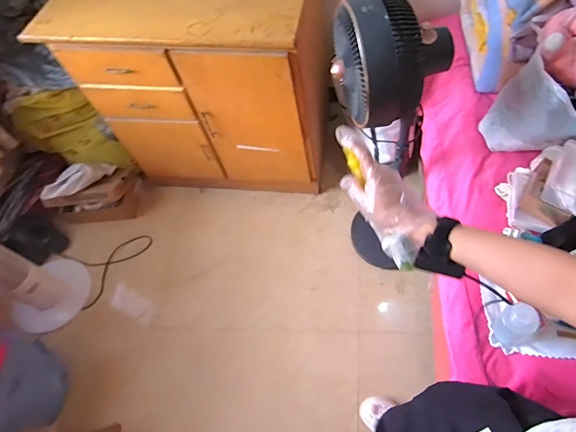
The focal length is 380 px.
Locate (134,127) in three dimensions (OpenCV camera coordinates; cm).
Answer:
(-57.6, -33.8, 155.7)

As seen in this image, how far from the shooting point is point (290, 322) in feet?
4.83

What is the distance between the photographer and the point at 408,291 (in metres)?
1.44

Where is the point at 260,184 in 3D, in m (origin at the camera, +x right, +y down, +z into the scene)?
(-0.112, -0.140, 1.763)

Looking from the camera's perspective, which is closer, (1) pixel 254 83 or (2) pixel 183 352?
(1) pixel 254 83

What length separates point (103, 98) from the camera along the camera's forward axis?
1445 millimetres

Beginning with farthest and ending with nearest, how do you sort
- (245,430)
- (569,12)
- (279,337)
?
(279,337)
(245,430)
(569,12)

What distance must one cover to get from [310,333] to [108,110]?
1108mm

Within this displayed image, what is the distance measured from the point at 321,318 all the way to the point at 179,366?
57.0 centimetres

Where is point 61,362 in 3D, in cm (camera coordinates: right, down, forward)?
(-82.6, 54.7, 152.8)

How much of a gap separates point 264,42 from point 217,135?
1.600ft

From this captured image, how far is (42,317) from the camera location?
5.217 feet

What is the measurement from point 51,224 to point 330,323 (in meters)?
1.32

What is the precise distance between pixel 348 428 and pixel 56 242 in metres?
1.48

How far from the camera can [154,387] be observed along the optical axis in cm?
145.8

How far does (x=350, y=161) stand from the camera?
0.53m

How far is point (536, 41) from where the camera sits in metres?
1.04

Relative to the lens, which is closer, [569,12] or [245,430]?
[569,12]

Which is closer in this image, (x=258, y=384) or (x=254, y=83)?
(x=254, y=83)

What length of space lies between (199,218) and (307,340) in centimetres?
78.0

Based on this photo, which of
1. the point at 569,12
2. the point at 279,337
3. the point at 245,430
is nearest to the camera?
the point at 569,12

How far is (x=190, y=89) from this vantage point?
52.18 inches

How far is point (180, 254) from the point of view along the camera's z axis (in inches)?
69.88
